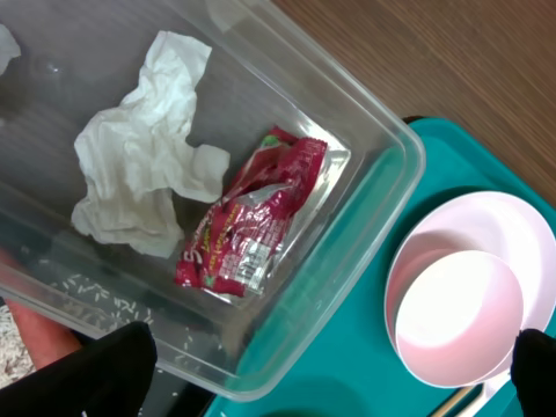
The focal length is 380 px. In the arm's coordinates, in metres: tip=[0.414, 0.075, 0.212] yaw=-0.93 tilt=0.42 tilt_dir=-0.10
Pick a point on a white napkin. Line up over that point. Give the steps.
White napkin: pixel (139, 161)
Spot straight below the gripper: (262, 223)
Error right in the image ≈ -0.077 m
Error up in the image ≈ 0.041 m
Image right, in the arm's axes = (cos(yaw), sin(yaw)) = (cos(-0.93), sin(-0.93)) = (0.598, -0.802)
Image up, in the arm's axes = (-sin(yaw), cos(yaw)) = (0.802, 0.598)
Move = error right * image right + error up * image up = -0.077 * (0.598, -0.802) + 0.041 * (0.802, 0.598) = (-0.013, 0.086) m
New position = tip + move = (0.414, 0.075) + (-0.013, 0.086) = (0.401, 0.161) m
Length of the move = sqrt((-0.013)^2 + 0.086^2) = 0.087 m
Lined up before the move (within 0.02 m)? 0.087 >= 0.02, so no
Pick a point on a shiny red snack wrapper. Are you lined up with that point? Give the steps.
Shiny red snack wrapper: pixel (226, 260)
Spot straight below the gripper: (262, 223)
Error right in the image ≈ -0.025 m
Error up in the image ≈ -0.025 m
Image right, in the arm's axes = (cos(yaw), sin(yaw)) = (cos(-0.93), sin(-0.93)) = (0.598, -0.802)
Image up, in the arm's axes = (-sin(yaw), cos(yaw)) = (0.802, 0.598)
Move = error right * image right + error up * image up = -0.025 * (0.598, -0.802) + (-0.025) * (0.802, 0.598) = (-0.035, 0.005) m
New position = tip + move = (0.414, 0.075) + (-0.035, 0.005) = (0.379, 0.080) m
Length of the move = sqrt((-0.035)^2 + 0.005^2) = 0.035 m
Lined up (within 0.02 m)? 0.035 >= 0.02, so no
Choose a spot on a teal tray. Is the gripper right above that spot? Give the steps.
Teal tray: pixel (348, 380)
Spot straight below the gripper: (262, 223)
Error right in the image ≈ 0.078 m
Error up in the image ≈ -0.159 m
Image right, in the arm's axes = (cos(yaw), sin(yaw)) = (cos(-0.93), sin(-0.93)) = (0.598, -0.802)
Image up, in the arm's axes = (-sin(yaw), cos(yaw)) = (0.802, 0.598)
Move = error right * image right + error up * image up = 0.078 * (0.598, -0.802) + (-0.159) * (0.802, 0.598) = (-0.081, -0.158) m
New position = tip + move = (0.414, 0.075) + (-0.081, -0.158) = (0.333, -0.083) m
Length of the move = sqrt((-0.081)^2 + (-0.158)^2) = 0.178 m
Lined up (within 0.02 m)? 0.178 >= 0.02, so no
